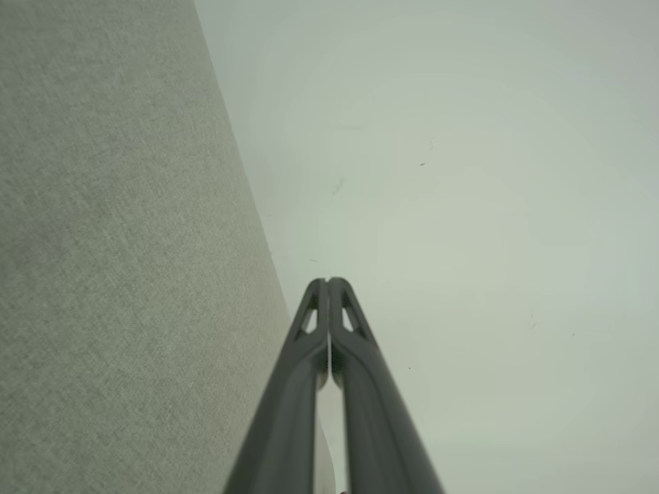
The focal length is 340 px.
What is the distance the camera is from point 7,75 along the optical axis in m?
0.123

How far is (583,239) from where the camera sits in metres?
0.719

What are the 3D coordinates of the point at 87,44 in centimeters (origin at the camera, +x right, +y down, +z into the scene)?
(-12.5, -10.5, 16.8)

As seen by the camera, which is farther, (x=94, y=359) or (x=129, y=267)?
(x=129, y=267)

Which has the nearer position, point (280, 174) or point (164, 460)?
point (164, 460)

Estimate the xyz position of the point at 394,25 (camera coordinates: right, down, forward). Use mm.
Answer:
(104, -357, 547)

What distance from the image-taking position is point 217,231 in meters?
0.273

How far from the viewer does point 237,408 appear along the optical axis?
0.837 ft

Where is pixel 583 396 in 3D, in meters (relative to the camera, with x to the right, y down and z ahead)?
(0.625, 0.368, 0.797)

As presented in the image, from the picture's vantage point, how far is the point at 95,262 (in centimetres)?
14.9

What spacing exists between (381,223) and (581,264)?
1.528 ft

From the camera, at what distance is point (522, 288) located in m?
0.779

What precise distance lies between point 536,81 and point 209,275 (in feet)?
2.086

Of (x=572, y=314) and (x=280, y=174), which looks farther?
(x=572, y=314)

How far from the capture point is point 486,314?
2.677 feet

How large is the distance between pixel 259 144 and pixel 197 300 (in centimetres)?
47.4

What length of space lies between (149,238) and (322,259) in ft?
1.859

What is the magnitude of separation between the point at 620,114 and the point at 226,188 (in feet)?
2.319

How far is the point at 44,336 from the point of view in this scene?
121 mm

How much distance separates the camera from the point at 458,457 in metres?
1.084

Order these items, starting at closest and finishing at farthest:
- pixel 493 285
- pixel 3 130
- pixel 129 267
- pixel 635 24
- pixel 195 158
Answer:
pixel 3 130 < pixel 129 267 < pixel 195 158 < pixel 635 24 < pixel 493 285

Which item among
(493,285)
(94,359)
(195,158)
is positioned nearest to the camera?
(94,359)

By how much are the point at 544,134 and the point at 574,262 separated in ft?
1.015
